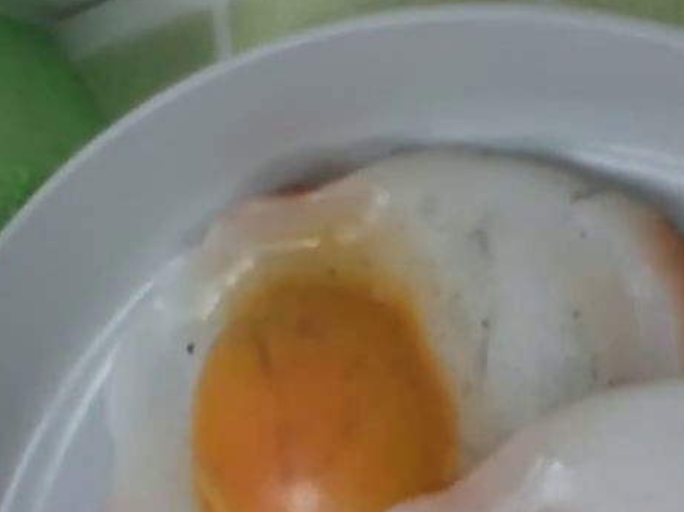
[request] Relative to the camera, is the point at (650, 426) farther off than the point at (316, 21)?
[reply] no
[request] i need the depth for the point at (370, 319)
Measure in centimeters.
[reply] roughly 15.7 cm
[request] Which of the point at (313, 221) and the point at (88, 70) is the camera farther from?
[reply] the point at (88, 70)
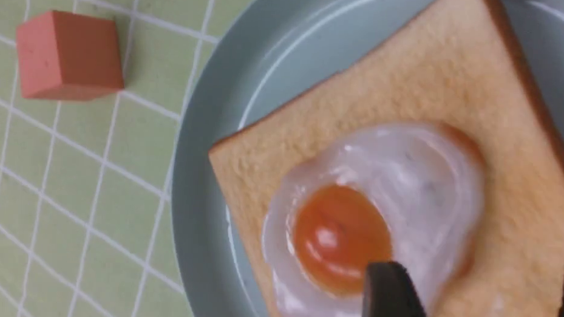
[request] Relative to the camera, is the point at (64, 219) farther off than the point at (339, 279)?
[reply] yes
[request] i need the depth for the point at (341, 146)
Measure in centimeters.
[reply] roughly 18.4 cm
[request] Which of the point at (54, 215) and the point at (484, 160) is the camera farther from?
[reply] the point at (54, 215)
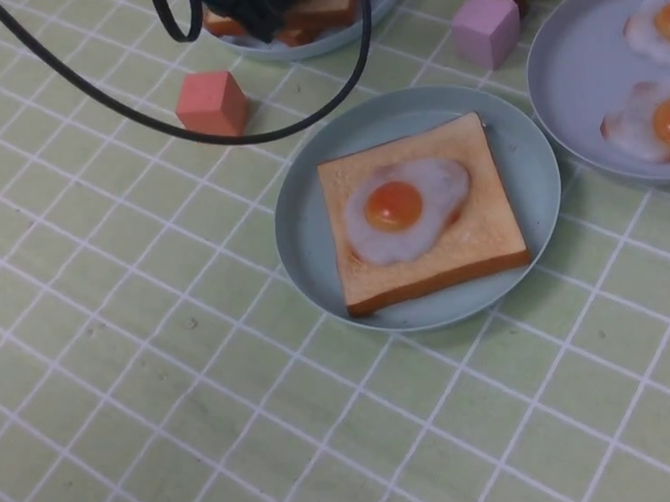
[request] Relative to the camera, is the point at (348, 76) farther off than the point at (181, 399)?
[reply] yes
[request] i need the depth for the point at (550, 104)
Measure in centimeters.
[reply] roughly 53.5 cm
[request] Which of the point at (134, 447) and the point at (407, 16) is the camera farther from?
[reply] the point at (407, 16)
